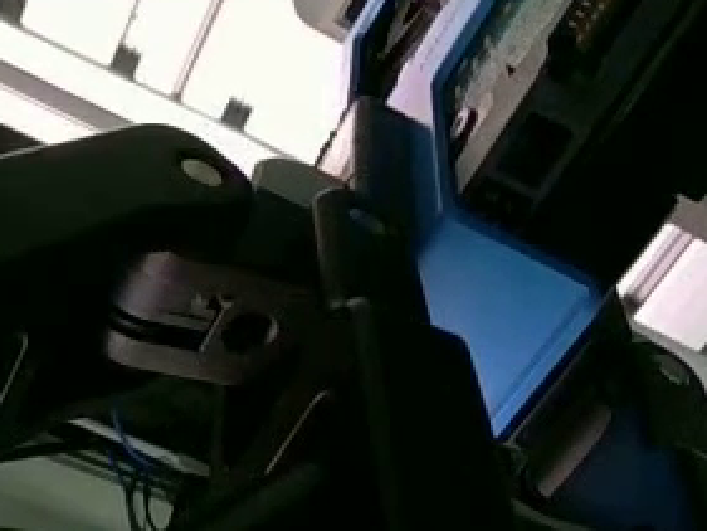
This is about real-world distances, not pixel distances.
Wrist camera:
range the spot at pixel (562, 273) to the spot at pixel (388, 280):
3 centimeters
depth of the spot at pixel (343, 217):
11 centimeters
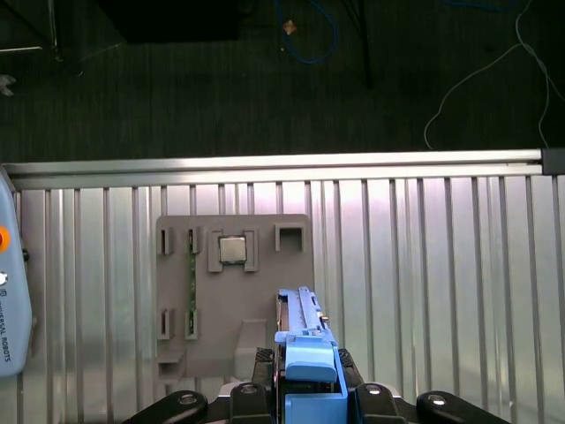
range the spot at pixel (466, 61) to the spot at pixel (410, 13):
29 centimeters
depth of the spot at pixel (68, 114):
127 centimeters
